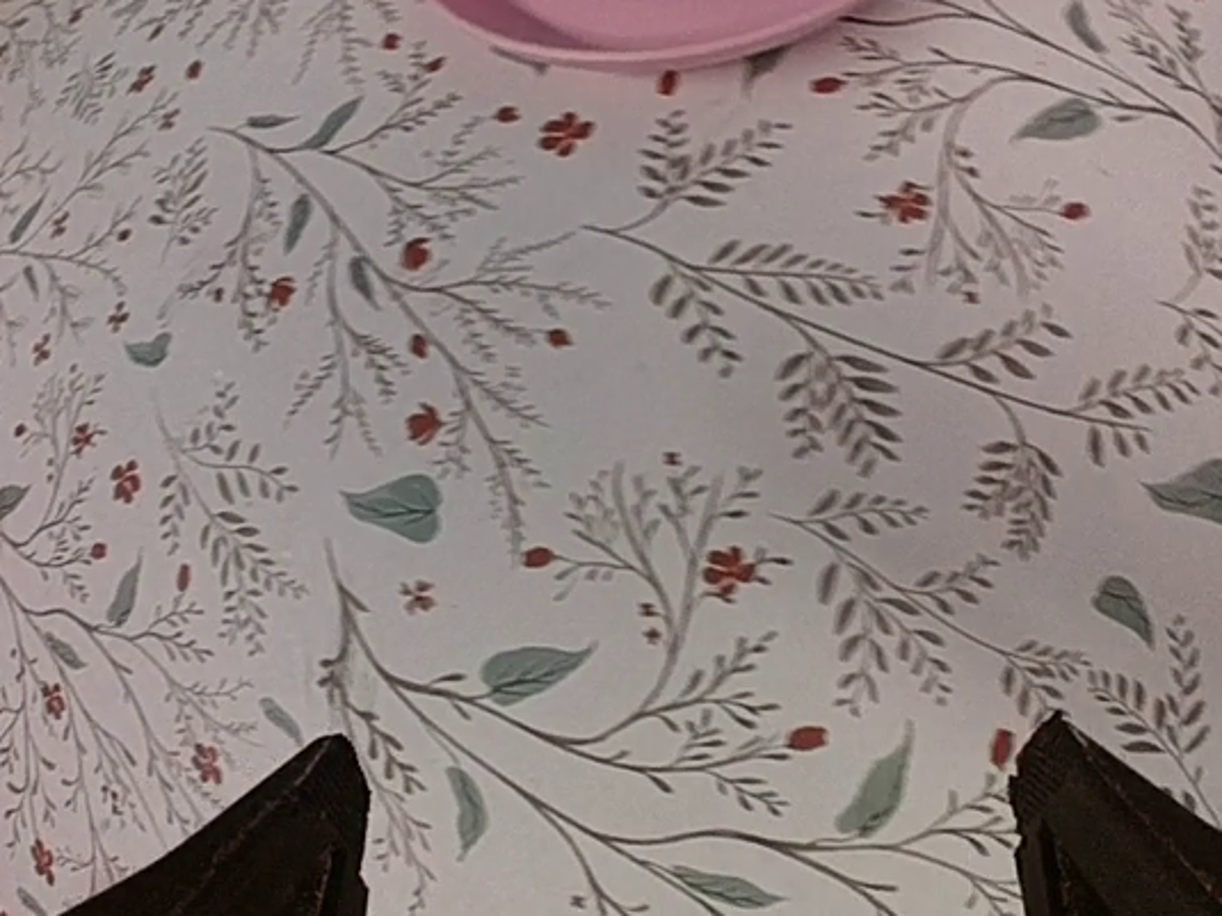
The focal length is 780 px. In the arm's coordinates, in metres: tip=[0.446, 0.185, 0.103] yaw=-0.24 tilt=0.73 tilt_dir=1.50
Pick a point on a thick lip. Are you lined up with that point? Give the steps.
Thick lip: at (681, 58)
Spot straight below the gripper: (748, 698)
Gap right in the image ≈ -0.009 m
Gap up in the image ≈ 0.171 m
Image right, in the arm's axes = (cos(yaw), sin(yaw)) = (cos(-0.24), sin(-0.24)) = (0.971, -0.238)
Image up, in the arm's axes = (-sin(yaw), cos(yaw)) = (0.238, 0.971)
Move = gap right · image right + gap up · image up = -0.009 · (0.971, -0.238) + 0.171 · (0.238, 0.971) = (0.032, 0.168) m
Target = tip + move = (0.446, 0.185) + (0.032, 0.168) = (0.478, 0.353) m
Length of the move = √(0.032² + 0.168²) = 0.171 m
Lined up (within 0.02 m)? 0.171 ≥ 0.02, so no
